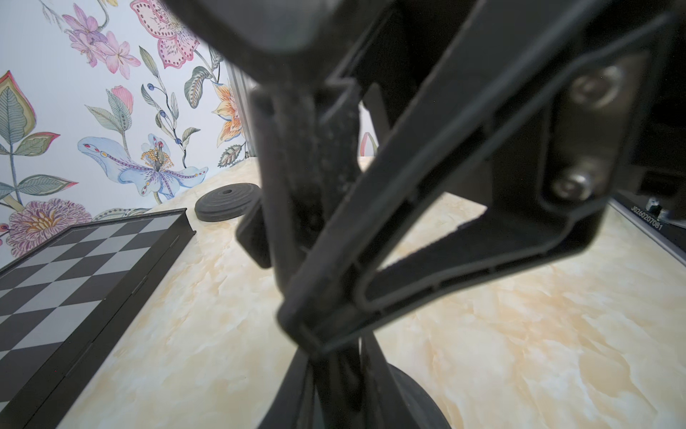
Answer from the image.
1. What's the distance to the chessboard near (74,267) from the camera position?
24.3 cm.
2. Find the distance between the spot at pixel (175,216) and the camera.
32.2 cm.
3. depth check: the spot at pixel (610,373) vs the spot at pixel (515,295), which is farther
The spot at pixel (515,295).
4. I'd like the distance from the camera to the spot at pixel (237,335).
20.4 cm.
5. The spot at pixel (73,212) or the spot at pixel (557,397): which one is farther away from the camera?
The spot at pixel (73,212).
